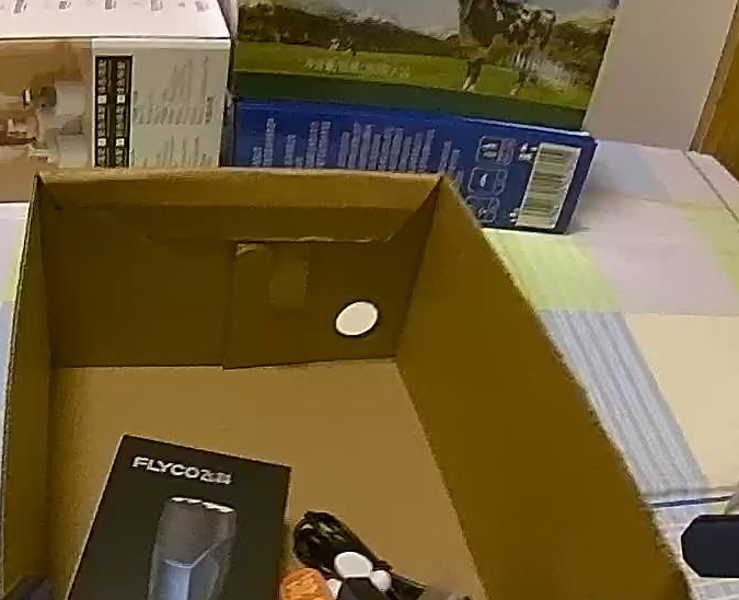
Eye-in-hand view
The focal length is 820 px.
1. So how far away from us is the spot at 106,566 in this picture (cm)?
~30 centimetres.
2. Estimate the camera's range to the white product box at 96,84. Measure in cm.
~52 centimetres.
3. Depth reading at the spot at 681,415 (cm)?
~52 centimetres.
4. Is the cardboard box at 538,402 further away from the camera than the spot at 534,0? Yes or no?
No.
